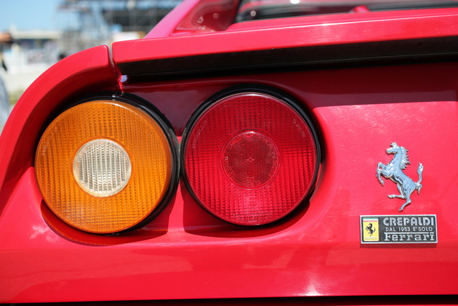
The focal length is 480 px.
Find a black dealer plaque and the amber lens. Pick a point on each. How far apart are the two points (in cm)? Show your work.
Black dealer plaque: at (398, 228), depth ~ 51.6 cm
Amber lens: at (104, 166), depth ~ 51.6 cm
Difference across the image ~ 32.0 cm
Depth difference = 51.6 - 51.6 = 0.0 cm
Total distance = sqrt(difference across the image**2 + depth difference**2) = sqrt(32.0**2 + 0.0**2) = 32.0 cm
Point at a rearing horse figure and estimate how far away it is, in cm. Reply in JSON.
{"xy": [399, 174], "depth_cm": 51.4}
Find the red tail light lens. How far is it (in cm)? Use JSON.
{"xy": [250, 157], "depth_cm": 52.0}
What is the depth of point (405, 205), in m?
0.52
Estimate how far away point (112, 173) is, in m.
0.52
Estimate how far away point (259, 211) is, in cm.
53.3
